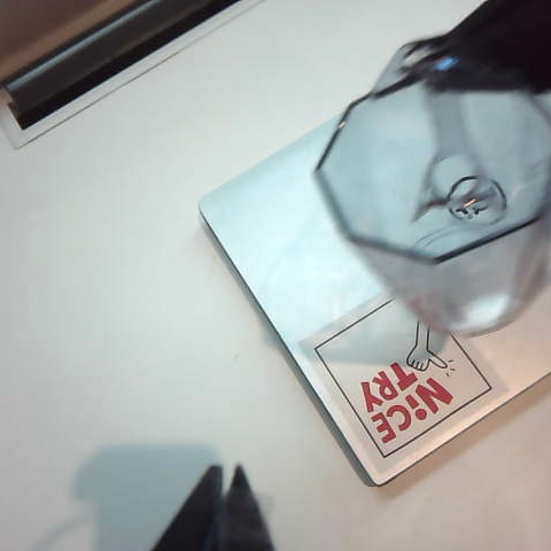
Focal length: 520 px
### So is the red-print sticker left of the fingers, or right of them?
Right.

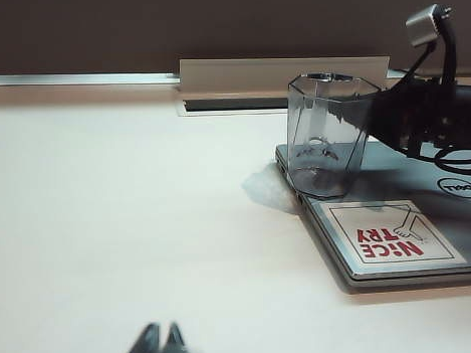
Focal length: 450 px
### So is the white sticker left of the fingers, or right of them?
Right.

